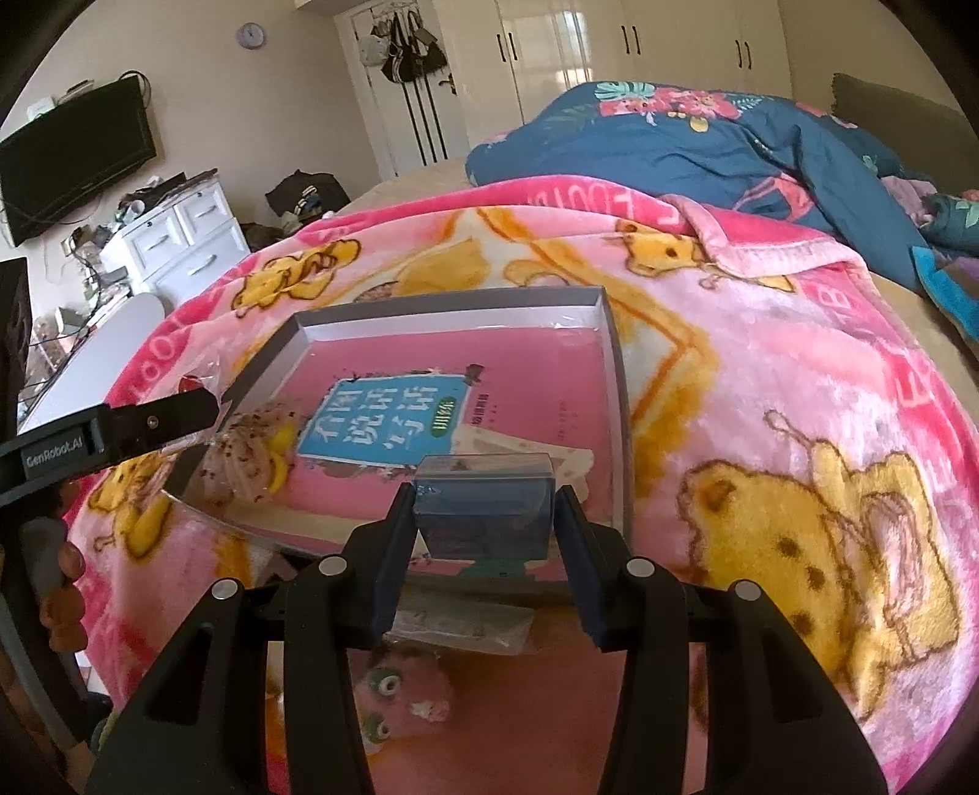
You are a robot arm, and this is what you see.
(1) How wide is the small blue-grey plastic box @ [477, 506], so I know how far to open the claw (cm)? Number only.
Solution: 4.0
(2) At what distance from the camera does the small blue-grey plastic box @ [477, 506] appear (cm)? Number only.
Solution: 10.4
